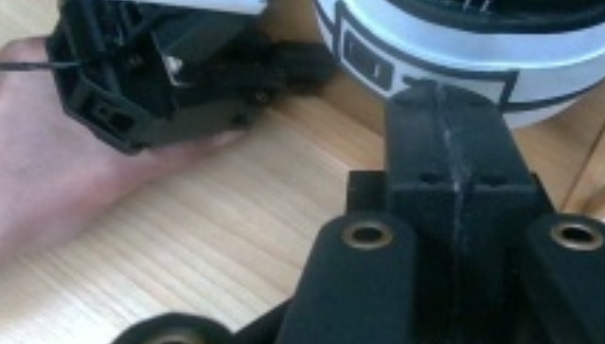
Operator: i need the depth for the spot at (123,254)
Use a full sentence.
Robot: The spot at (123,254) is at a depth of 12.5 in.
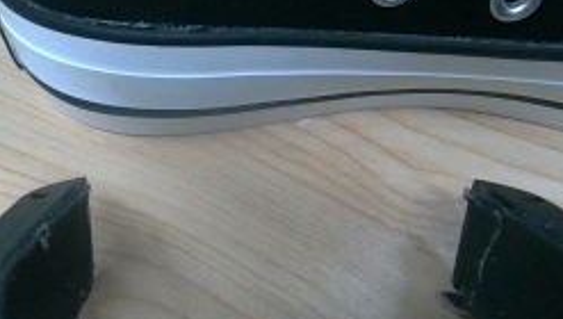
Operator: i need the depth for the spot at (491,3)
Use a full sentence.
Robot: The spot at (491,3) is at a depth of 3.7 in.
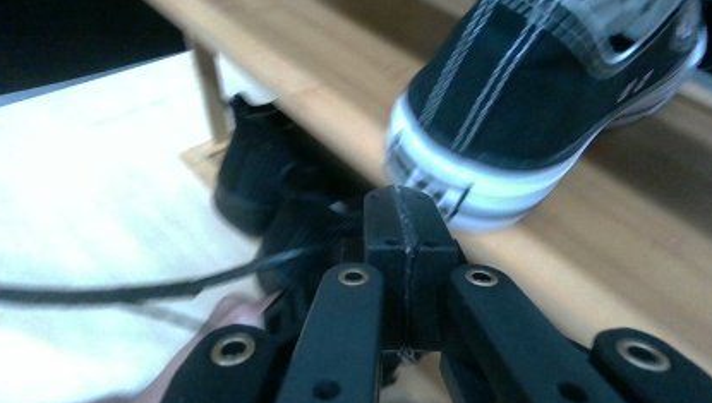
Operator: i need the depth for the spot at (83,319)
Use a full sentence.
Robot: The spot at (83,319) is at a depth of 11.1 in.
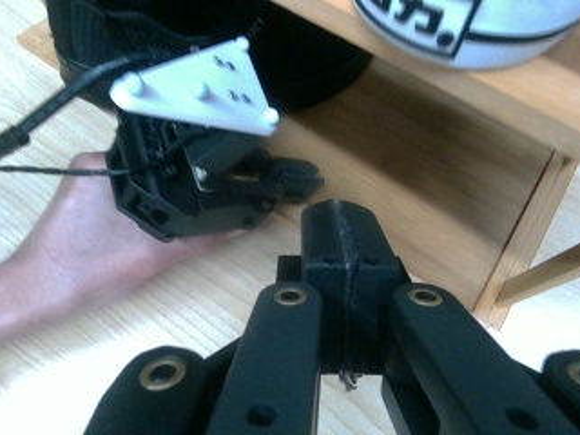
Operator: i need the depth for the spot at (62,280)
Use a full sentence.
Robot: The spot at (62,280) is at a depth of 8.2 in.
